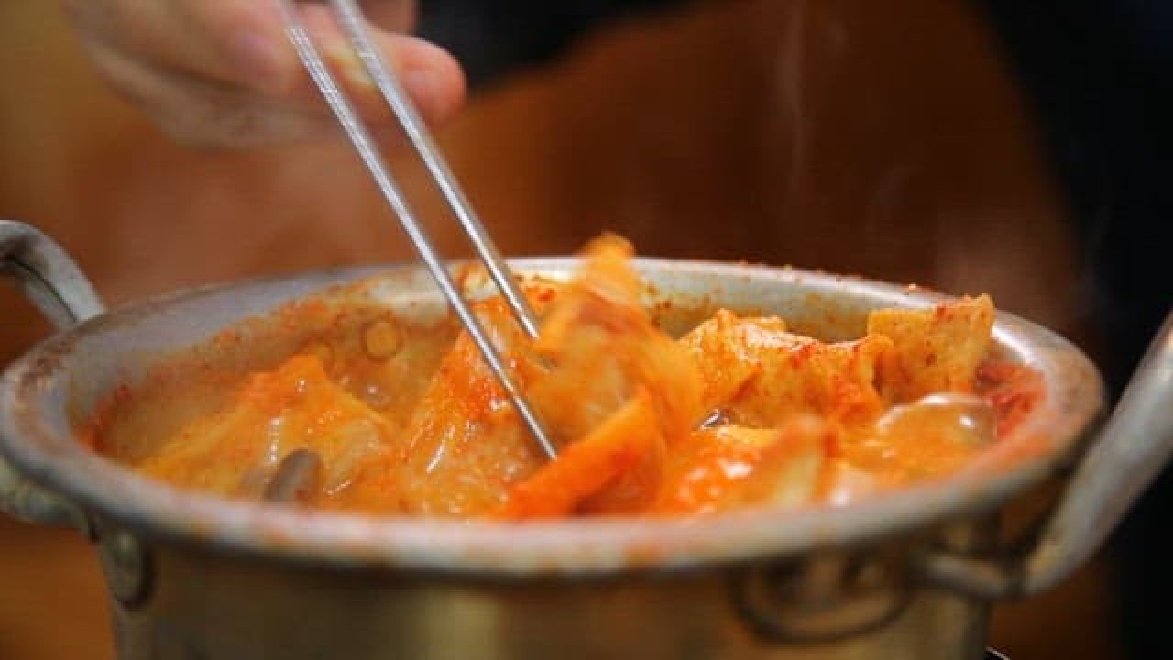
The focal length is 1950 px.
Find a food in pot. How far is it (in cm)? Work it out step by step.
Location: (598, 413)
Edge pixels: (85, 435), (1030, 384)
Apparent size = sqrt((1030 - 85)^2 + (435 - 384)^2) = 946 px
Real size: about 17.5 cm
Distance = focal length * real size / apparent size = 1950 * 17.5 / 946 = 36.1 cm
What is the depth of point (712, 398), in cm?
38.3
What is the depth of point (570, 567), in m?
0.27
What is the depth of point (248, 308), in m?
0.41
